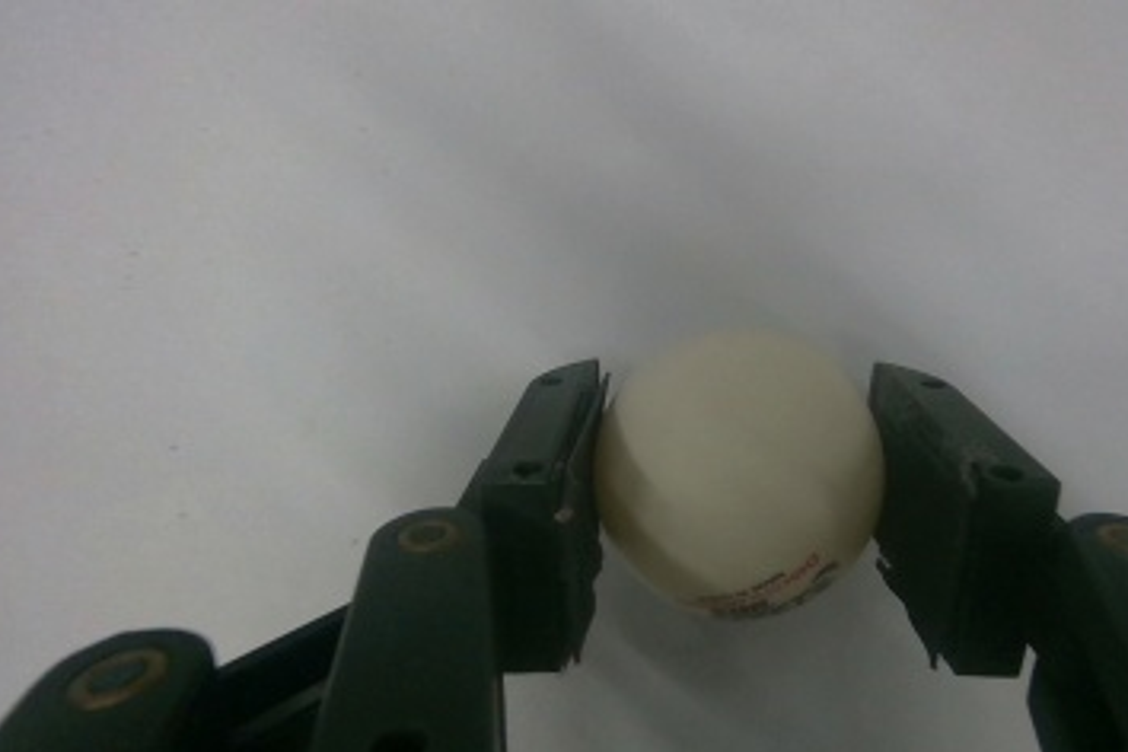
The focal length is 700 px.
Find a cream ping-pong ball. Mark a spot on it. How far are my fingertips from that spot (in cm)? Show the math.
Where the fingertips would meet: pixel (719, 422), depth ≈ 11.2 cm
Cream ping-pong ball: pixel (737, 447), depth ≈ 7.0 cm
Forward = object depth - fingertip depth = 7.0 - 11.2 = -4.2 cm
Right of the fingertips ≈ -0.1 cm
Down from the fingertips ≈ 0.0 cm
Straight-line distance = √(forward² + right² + down²) = √((-4.2)² + (-0.1)² + 0.0²) = 4.2 cm
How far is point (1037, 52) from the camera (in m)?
0.141
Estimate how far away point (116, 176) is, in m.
0.114
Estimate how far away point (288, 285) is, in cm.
11.5
